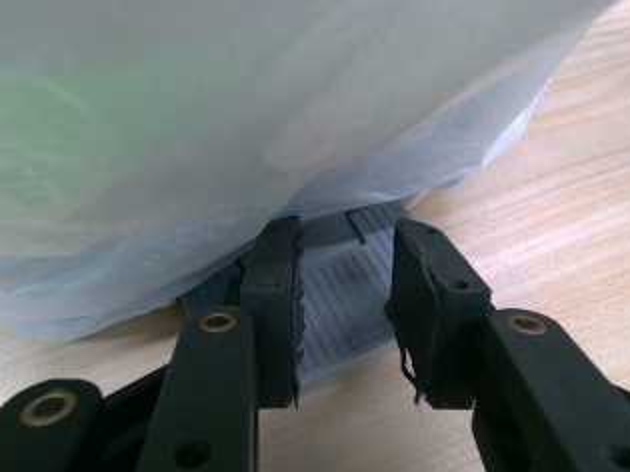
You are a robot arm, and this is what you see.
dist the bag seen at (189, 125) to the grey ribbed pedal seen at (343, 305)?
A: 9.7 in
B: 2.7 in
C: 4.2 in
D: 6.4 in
B: 2.7 in
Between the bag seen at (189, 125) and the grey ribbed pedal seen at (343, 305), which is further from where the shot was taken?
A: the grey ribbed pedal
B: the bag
A: the grey ribbed pedal
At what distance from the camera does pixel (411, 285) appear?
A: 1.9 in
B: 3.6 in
B: 3.6 in
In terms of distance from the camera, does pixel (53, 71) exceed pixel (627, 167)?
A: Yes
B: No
B: No
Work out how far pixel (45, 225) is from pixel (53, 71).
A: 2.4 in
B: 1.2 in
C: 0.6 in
B: 1.2 in
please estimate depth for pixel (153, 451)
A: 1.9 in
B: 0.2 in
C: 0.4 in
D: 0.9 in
A: 1.9 in
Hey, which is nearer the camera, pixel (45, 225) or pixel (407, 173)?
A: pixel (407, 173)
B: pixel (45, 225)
B: pixel (45, 225)
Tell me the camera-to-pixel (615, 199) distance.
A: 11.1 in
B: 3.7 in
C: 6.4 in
C: 6.4 in
